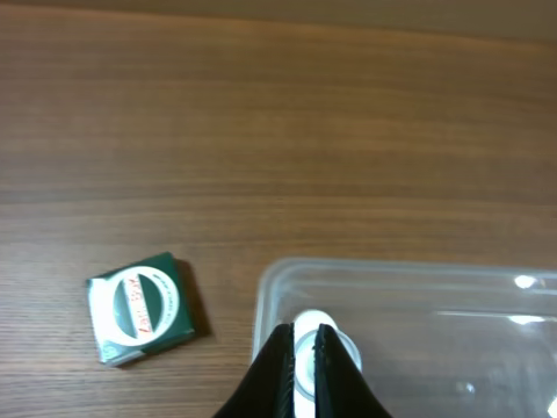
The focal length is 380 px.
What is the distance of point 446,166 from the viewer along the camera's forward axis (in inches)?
14.32

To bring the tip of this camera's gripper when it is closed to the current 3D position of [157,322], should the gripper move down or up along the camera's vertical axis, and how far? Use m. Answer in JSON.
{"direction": "down", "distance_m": 0.046}

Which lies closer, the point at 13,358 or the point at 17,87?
the point at 13,358

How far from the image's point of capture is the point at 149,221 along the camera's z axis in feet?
1.091

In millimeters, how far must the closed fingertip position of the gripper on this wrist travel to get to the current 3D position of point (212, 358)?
213

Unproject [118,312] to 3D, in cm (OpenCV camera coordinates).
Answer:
(-11.2, 7.3, 27.3)

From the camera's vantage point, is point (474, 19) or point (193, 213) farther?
point (474, 19)

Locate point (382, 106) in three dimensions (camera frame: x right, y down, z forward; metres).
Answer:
(0.111, -0.110, 0.395)

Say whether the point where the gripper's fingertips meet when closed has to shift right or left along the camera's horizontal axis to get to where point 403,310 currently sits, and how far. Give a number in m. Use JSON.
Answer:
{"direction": "right", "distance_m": 0.096}

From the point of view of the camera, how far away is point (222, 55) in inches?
16.51

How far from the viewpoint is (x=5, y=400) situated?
273 mm

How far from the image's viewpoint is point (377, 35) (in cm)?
44.1

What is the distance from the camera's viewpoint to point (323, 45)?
0.431 metres

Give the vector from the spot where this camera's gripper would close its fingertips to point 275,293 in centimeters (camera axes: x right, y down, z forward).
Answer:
(-0.9, 3.4, 21.2)

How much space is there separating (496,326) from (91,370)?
0.315 metres

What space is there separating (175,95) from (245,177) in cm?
12.0

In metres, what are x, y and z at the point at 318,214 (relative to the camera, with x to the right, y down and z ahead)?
(0.036, 0.005, 0.338)

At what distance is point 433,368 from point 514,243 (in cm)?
14.2

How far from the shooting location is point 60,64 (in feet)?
1.336

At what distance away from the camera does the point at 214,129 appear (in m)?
0.376

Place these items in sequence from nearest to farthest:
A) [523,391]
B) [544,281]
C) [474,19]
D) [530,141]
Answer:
[523,391], [544,281], [530,141], [474,19]

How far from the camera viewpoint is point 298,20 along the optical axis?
17.43 inches

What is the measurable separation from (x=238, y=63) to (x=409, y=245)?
264mm

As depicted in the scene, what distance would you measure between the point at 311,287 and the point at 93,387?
0.569 feet

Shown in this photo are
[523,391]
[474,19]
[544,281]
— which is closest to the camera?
[523,391]

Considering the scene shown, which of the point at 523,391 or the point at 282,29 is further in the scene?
the point at 282,29

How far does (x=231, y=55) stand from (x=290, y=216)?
205 mm
